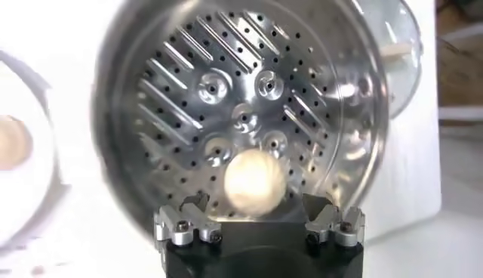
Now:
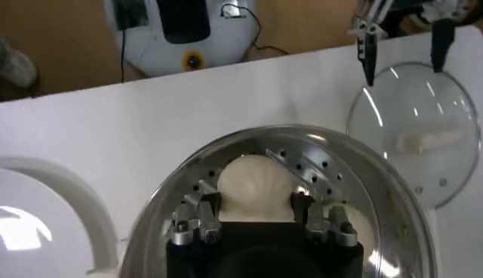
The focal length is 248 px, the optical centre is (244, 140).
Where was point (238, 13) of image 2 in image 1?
out of view
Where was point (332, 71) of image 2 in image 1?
out of view
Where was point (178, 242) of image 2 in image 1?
on the gripper
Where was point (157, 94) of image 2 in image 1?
out of view
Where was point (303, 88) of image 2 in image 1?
out of view
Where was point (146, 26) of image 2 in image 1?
out of view
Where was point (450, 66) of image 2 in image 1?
out of view
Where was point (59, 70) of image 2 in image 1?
out of view
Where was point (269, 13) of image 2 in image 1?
out of view
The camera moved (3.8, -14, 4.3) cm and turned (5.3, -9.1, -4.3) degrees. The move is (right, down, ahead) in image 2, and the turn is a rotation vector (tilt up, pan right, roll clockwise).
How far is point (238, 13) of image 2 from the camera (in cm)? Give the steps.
Same point in image 1: out of view, so can't triangulate
Estimated depth ≈ 97.6 cm
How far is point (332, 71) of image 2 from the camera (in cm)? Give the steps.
Same point in image 1: out of view, so can't triangulate
Estimated depth ≈ 46.3 cm
